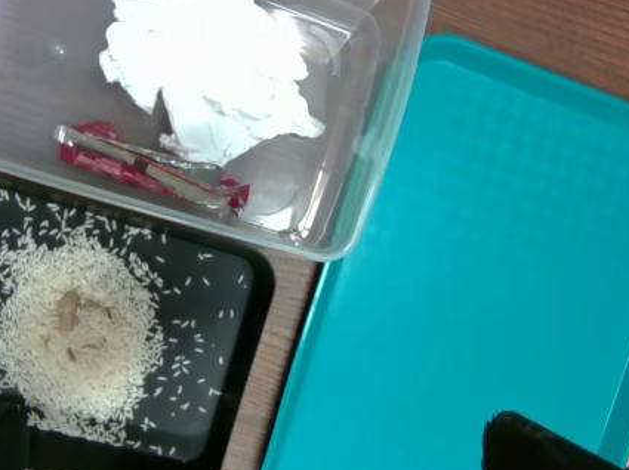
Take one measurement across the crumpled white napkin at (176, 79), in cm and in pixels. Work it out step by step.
Actual size ~ 13.1 cm
Edges: (108, 79), (301, 79)
Size in pixels = 301 - 108 = 193 px
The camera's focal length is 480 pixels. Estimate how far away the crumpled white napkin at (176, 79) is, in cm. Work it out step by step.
Distance from the camera = focal length * actual size / size in pixels = 480 * 13.1 / 193 = 32.6 cm
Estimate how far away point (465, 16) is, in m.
0.374
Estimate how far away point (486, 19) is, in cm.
37.6
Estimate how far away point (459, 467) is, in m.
0.402
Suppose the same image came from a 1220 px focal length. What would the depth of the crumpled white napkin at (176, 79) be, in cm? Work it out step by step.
Distance from the camera = focal length * actual size / size in pixels = 1220 * 13.1 / 193 = 82.8 cm
